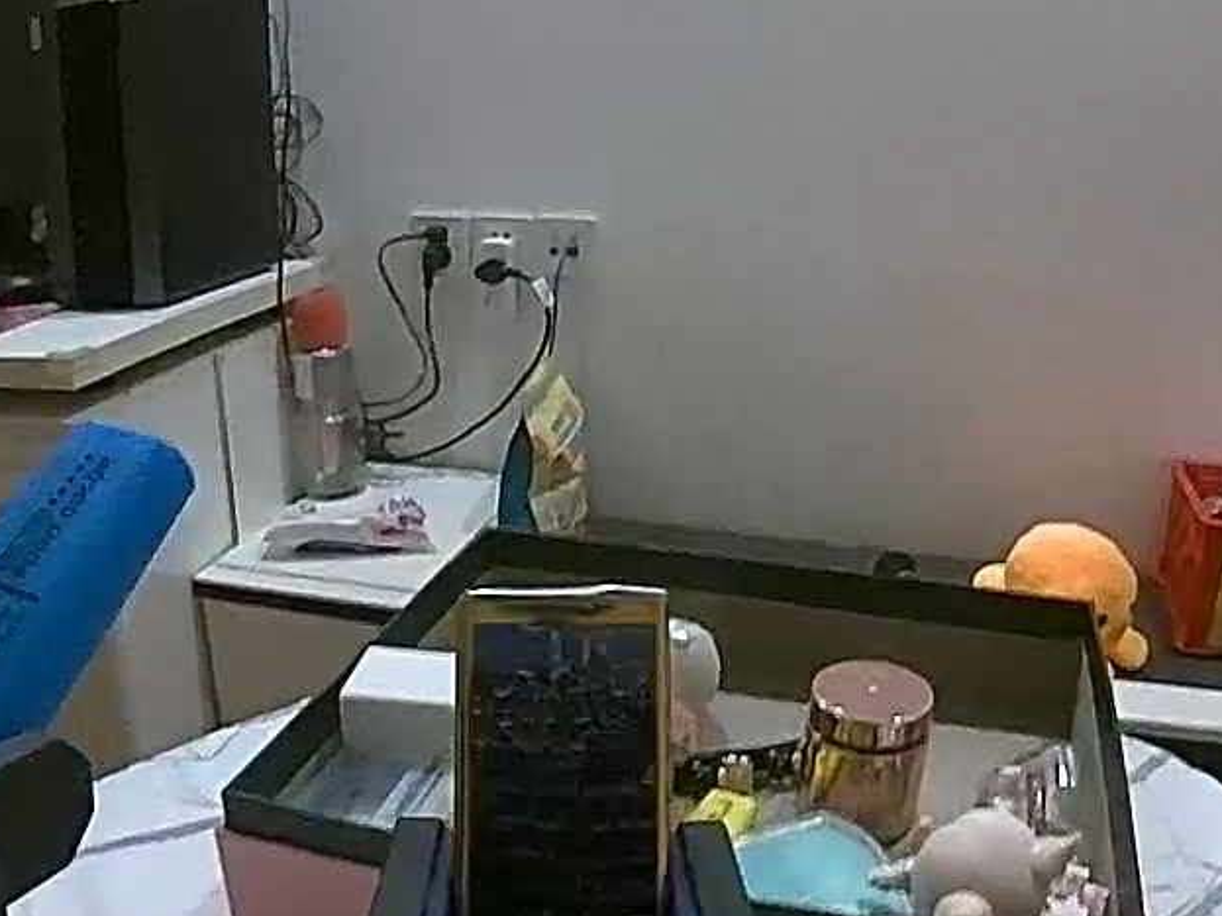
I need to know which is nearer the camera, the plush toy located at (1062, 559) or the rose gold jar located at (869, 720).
Should be the rose gold jar.
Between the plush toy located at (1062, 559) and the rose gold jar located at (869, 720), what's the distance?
It's about 0.840 m.
